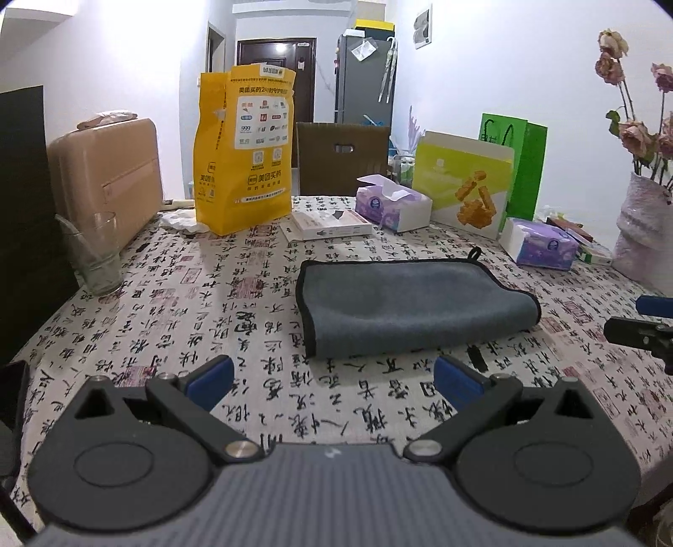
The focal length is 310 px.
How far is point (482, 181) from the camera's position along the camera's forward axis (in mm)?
570

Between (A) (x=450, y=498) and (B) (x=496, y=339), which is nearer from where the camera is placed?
(A) (x=450, y=498)

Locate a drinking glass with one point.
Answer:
(95, 256)

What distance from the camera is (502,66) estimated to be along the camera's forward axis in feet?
3.418

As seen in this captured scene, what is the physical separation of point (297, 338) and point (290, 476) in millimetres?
286

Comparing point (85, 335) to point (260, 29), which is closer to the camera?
point (85, 335)

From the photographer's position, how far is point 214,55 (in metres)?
3.142

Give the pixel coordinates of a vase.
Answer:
[643, 235]

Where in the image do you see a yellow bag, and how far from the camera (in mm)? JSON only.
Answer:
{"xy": [244, 152], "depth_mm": 490}

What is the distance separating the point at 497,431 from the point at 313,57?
510.2 cm

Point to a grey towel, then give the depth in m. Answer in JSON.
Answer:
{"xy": [403, 301], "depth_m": 0.373}

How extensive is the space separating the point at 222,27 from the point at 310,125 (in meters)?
3.425

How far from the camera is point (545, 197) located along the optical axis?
0.953 m

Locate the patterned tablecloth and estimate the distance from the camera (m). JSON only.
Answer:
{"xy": [168, 336], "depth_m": 0.318}

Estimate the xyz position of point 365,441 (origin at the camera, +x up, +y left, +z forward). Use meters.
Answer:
(-0.128, -0.025, 0.227)

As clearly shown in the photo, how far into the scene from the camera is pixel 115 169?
0.427 meters

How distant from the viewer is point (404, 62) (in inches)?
92.78

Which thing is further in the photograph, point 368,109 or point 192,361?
point 368,109

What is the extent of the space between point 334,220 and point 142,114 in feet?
8.946

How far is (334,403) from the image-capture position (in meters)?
0.261

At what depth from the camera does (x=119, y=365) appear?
26.9 cm

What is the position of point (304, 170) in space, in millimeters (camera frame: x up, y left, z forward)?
(470, 130, 1282)

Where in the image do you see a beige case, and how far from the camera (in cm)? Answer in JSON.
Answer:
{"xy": [105, 177], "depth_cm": 39.6}
